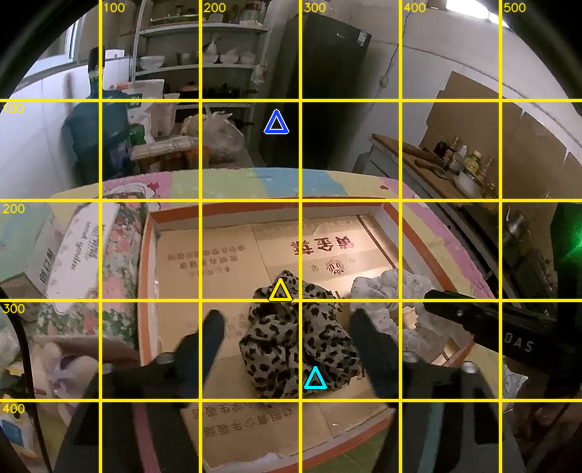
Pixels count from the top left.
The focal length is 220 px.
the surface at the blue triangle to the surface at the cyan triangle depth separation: 1.425 meters
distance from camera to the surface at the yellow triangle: 0.170 meters
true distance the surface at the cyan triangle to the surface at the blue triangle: 1.827 meters
